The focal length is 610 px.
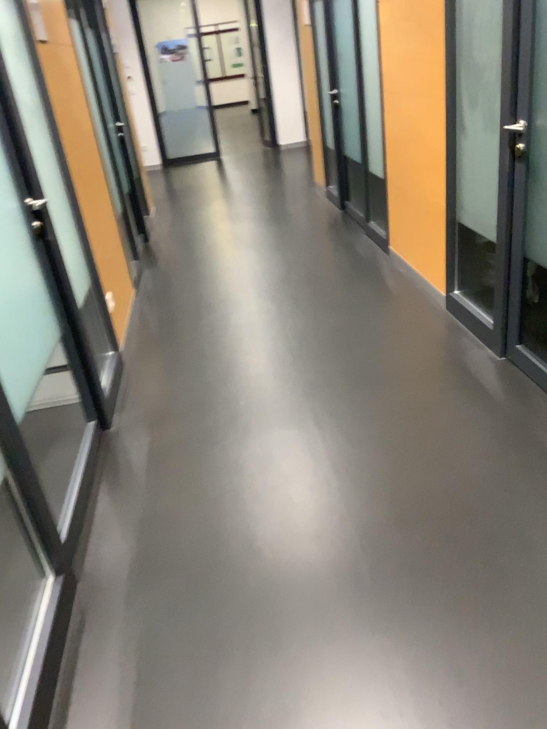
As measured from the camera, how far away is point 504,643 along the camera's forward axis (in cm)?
152

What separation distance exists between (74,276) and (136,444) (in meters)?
0.74

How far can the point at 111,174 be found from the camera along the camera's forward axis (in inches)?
148

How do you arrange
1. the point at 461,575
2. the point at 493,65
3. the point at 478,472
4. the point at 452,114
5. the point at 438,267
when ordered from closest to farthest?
the point at 461,575 → the point at 478,472 → the point at 493,65 → the point at 452,114 → the point at 438,267

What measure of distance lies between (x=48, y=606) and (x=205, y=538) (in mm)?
523

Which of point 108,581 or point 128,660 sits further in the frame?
point 108,581

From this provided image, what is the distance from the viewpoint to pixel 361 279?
397 cm

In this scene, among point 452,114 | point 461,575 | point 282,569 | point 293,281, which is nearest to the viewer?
point 461,575

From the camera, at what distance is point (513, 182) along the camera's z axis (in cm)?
241

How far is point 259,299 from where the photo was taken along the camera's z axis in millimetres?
3889

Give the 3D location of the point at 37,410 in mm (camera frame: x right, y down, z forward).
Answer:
(-1125, 256, 2914)

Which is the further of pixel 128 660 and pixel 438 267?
pixel 438 267

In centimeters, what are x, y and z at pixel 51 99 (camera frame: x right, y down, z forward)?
(-98, -114, 270)

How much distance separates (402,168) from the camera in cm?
352

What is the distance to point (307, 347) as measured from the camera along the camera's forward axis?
317 cm

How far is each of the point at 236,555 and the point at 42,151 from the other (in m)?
1.75

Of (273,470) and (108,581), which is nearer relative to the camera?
(108,581)

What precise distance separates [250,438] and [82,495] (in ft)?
2.24

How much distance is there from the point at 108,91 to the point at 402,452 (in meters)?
3.27

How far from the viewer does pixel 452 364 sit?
281cm

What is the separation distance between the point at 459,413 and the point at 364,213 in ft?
9.01

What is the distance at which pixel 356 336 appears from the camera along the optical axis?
322 centimetres

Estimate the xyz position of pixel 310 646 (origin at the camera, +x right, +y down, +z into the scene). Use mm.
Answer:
(100, 759, 1593)
